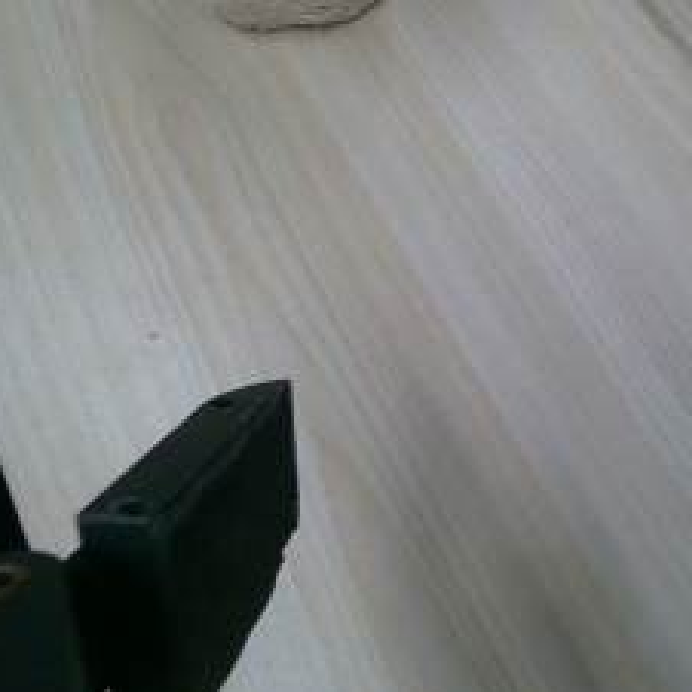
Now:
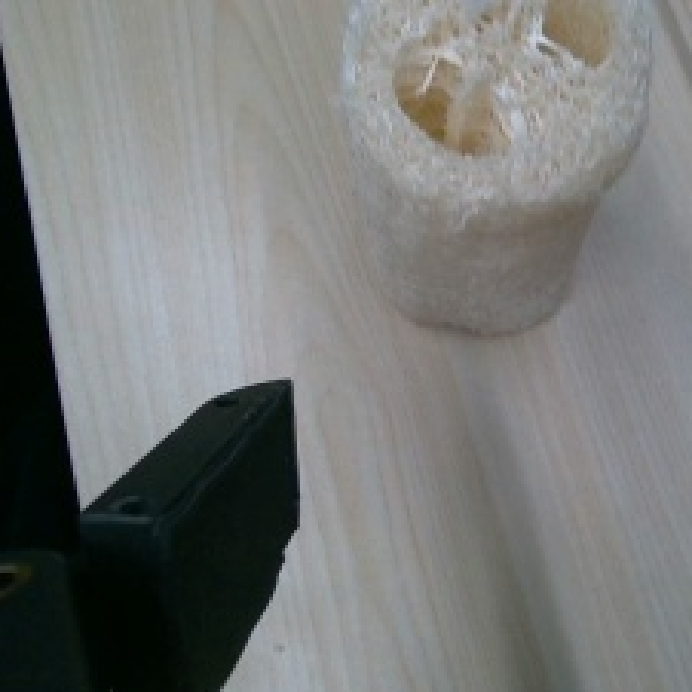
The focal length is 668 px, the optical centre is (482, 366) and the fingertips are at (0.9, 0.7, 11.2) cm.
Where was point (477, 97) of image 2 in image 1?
out of view
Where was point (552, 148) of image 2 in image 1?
out of view
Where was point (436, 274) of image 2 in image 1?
out of view
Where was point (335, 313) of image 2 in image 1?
[164, 39]
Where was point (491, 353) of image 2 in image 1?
[329, 49]
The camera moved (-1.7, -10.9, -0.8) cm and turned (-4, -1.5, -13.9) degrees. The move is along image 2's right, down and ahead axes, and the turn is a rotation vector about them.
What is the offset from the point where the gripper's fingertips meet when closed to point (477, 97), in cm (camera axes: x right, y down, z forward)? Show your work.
In image 1: out of view, so can't triangulate
Depth by eye ≈ 12.3 cm
Right of the camera = (x - centre x) * depth / focal length = (477 - 482) * 12.3 / 668 = -0.1 cm
Down from the camera = (y - centre y) * depth / focal length = (97 - 366) * 12.3 / 668 = -5.0 cm
From the fingertips = (right, down, depth) - fingertips = (-0.1, -5.0, 12.3) - (0.9, 0.7, 11.2) = (-1.0, -5.7, 1.1) cm
Would closing now pinch that exact spot? no
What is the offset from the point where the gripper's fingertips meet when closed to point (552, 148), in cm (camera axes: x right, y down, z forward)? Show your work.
In image 1: out of view, so can't triangulate
Depth by eye ≈ 12.1 cm
Right of the camera = (x - centre x) * depth / focal length = (552 - 482) * 12.1 / 668 = 1.3 cm
Down from the camera = (y - centre y) * depth / focal length = (148 - 366) * 12.1 / 668 = -3.9 cm
From the fingertips = (right, down, depth) - fingertips = (1.3, -3.9, 12.1) - (0.9, 0.7, 11.2) = (0.4, -4.6, 0.9) cm
Would closing now pinch that exact spot? no
